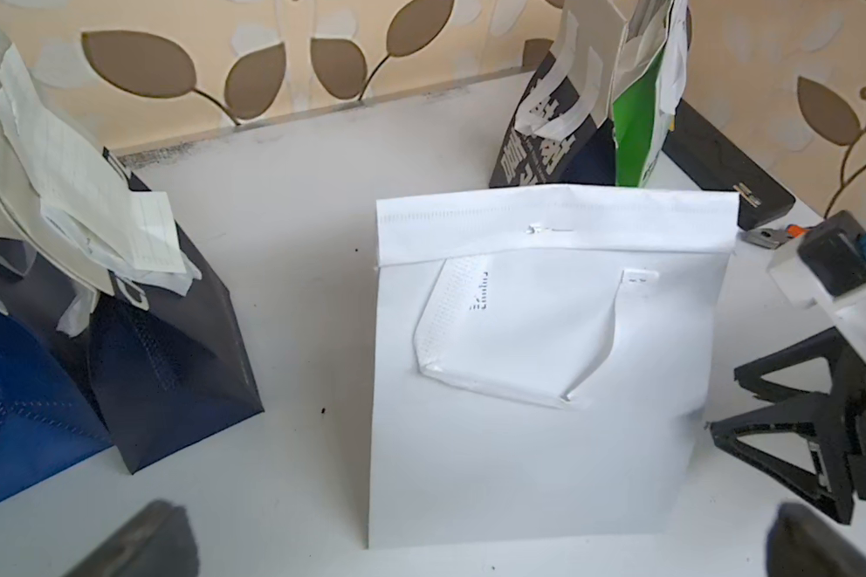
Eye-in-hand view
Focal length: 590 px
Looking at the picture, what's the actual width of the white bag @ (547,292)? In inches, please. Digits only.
8.8
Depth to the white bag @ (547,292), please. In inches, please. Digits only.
14.5
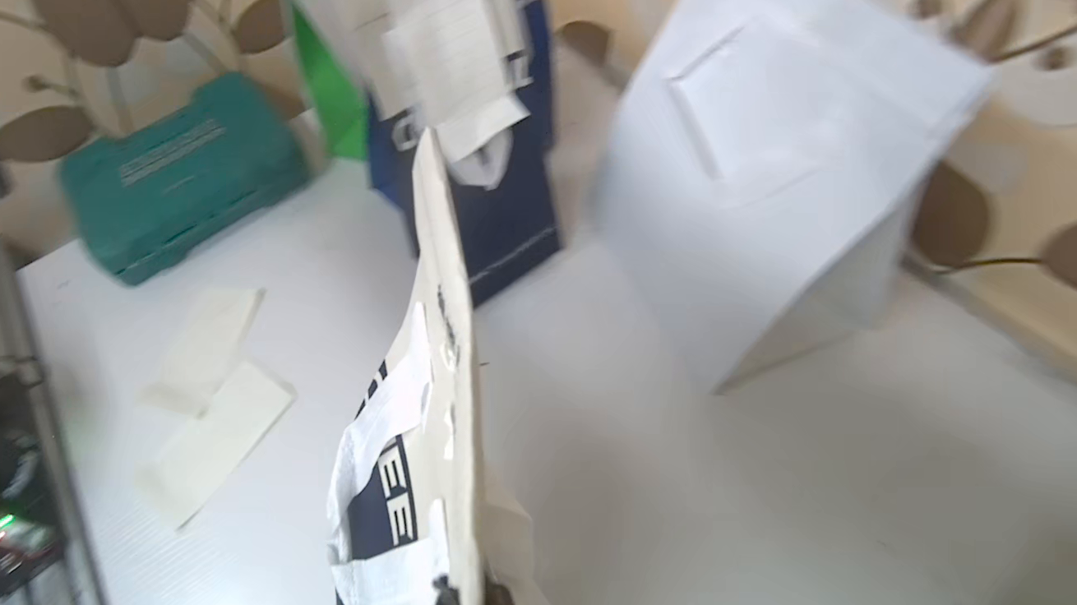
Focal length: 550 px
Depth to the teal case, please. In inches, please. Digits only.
24.2
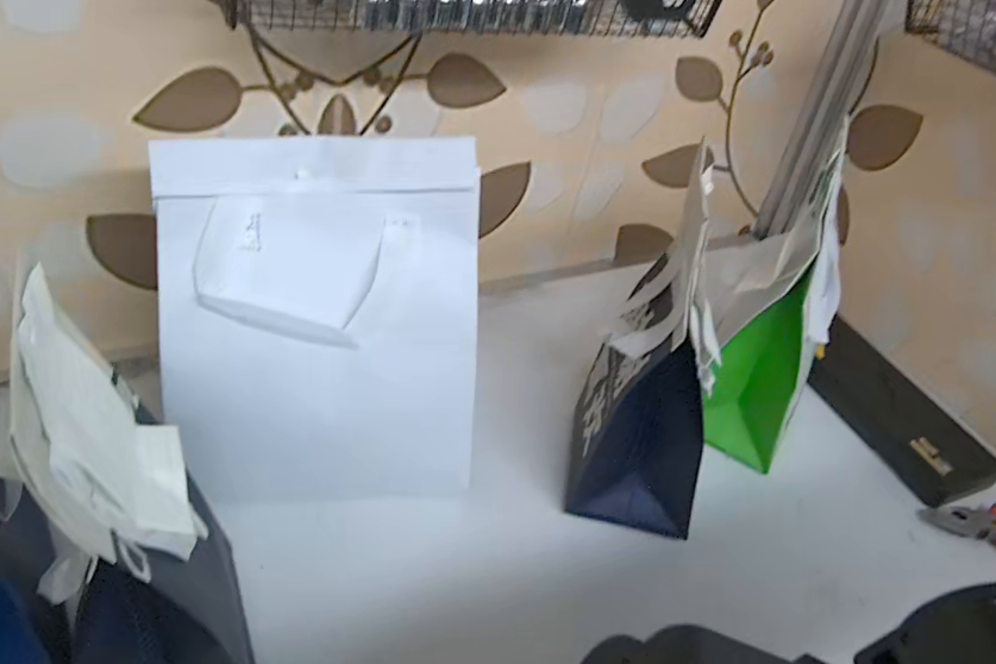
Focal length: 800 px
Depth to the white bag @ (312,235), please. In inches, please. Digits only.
22.3
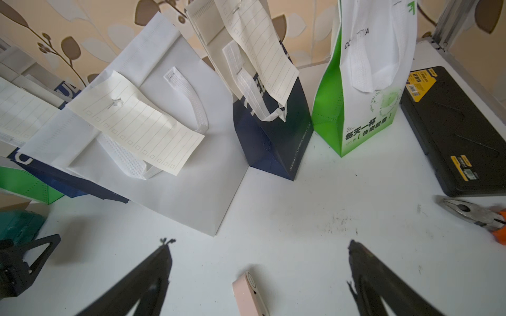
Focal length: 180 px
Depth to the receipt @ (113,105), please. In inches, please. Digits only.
7.8
